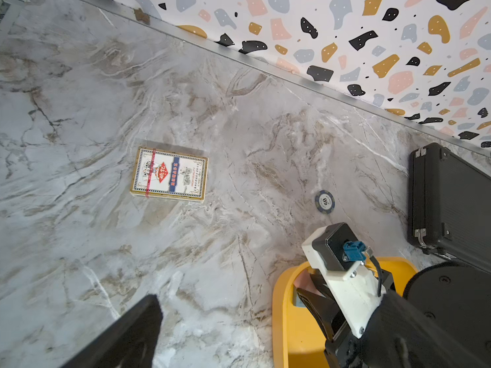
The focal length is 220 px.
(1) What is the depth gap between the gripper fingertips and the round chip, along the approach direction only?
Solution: 0.270 metres
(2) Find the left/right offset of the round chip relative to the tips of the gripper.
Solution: 0.093 metres right
